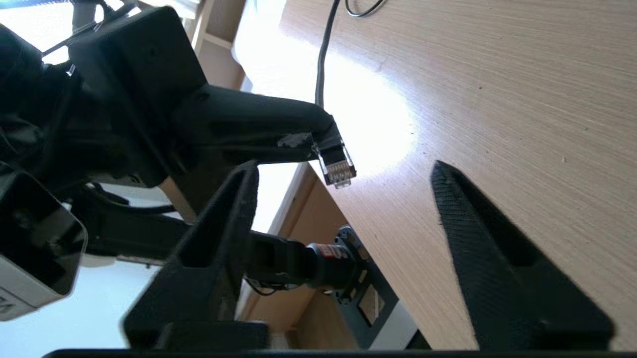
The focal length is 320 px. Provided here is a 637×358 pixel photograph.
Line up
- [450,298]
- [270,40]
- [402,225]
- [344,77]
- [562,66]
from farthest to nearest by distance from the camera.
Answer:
[270,40], [344,77], [402,225], [450,298], [562,66]

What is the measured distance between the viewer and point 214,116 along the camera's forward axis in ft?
0.480

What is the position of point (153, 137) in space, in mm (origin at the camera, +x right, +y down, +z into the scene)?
(-80, -21, 153)

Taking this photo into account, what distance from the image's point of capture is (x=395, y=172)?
0.448 metres

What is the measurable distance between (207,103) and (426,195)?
308 mm

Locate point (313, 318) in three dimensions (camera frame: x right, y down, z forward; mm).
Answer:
(-29, 686, 1574)

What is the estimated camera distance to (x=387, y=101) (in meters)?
0.493

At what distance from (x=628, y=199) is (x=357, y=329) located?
1.479 feet

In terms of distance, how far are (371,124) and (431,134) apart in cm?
13.3

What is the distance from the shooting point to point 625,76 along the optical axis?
0.780 feet

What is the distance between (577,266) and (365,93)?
39.4cm

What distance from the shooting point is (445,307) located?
33.8 cm

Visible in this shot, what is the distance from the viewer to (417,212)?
0.400 m

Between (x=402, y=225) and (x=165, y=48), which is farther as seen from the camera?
(x=402, y=225)

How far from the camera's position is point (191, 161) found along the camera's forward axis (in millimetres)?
169

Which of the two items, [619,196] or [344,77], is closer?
[619,196]

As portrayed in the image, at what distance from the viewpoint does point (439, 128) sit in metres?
0.392

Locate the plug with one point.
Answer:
(337, 168)
